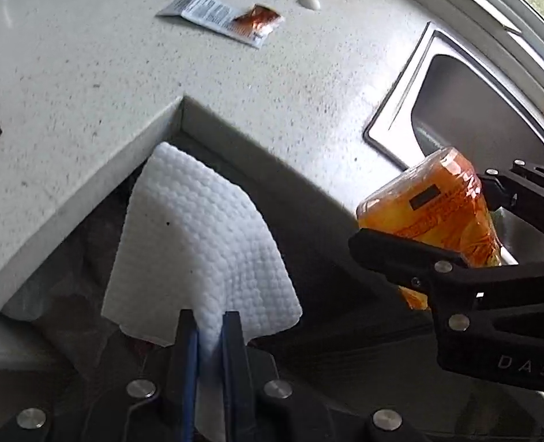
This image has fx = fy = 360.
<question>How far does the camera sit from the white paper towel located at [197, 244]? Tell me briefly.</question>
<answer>Its depth is about 0.107 meters.</answer>
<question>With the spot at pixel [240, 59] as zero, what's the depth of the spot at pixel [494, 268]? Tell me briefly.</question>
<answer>Something like -0.239 meters.</answer>
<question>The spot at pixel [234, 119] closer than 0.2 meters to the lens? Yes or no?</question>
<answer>No.</answer>
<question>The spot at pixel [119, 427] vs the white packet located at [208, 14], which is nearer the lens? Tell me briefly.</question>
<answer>Going with the spot at pixel [119, 427].</answer>
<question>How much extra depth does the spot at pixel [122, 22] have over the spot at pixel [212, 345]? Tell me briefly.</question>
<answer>About 0.219 meters further away.</answer>
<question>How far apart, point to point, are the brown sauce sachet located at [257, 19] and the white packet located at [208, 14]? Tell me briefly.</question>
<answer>roughly 0.057 meters</answer>
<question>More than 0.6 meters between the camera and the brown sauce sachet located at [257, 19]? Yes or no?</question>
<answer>No.</answer>
